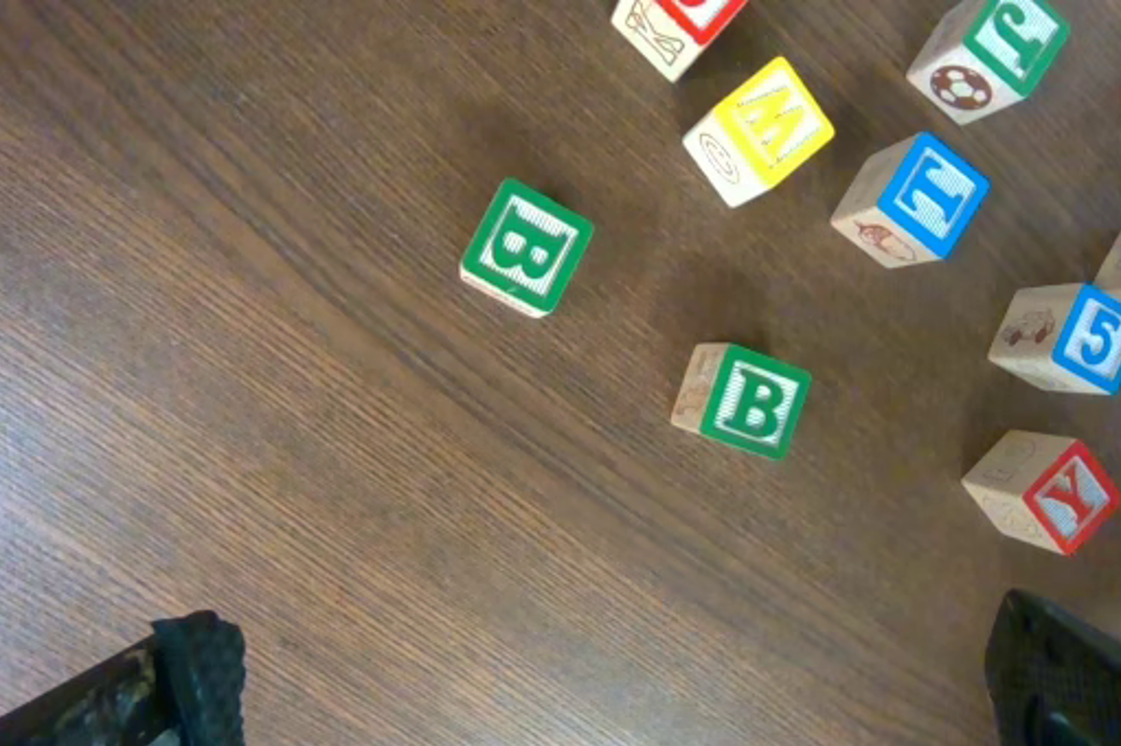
Rotating the picture 90 degrees counterclockwise, which would sit farther left, the blue-lettered cube located at (1071, 332) or the block located at (764, 130)?

the block

If the block located at (764, 130) were mistakenly moved to exactly where the blue-lettered cube located at (1071, 332) is, would it shift to the right or left?

right

Seen from the camera, does reaching the blue-lettered cube located at (1071, 332) from its right put the hand between the block located at (764, 130) and the blue-lettered cube located at (1071, 332)?

no

